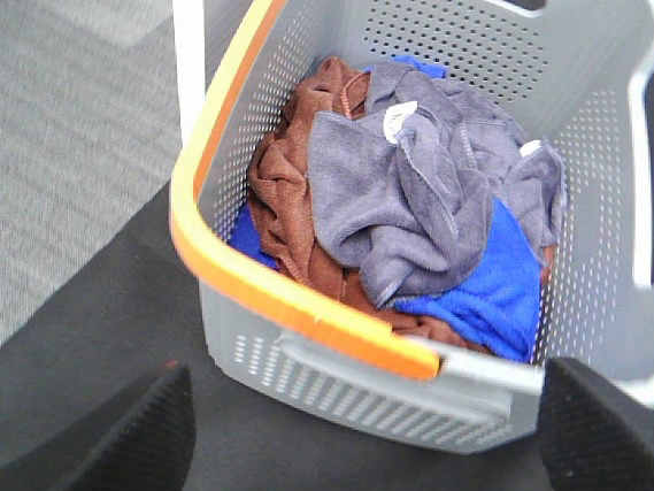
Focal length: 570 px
Q: Relative to the brown cloth located at (282,196), which way is the towel located at (402,196) in the photo: right or left?
A: Right
Q: if the gripper shifts left, is it moving toward the orange rim strip located at (266,289)?
A: Yes
Q: fingertips to the right of the blue cloth located at (494,293)?
A: No
Q: Is the grey perforated basket located at (346,381) sitting left or right of the blue cloth located at (494,293) in the photo?
A: Left
Q: With the blue cloth located at (494,293) as the destination, does the orange rim strip located at (266,289) travel closer to the camera or farther from the camera?
A: Farther
Q: to bring the orange rim strip located at (266,289) to the towel located at (402,196), closer to camera or farther from camera?
A: Farther
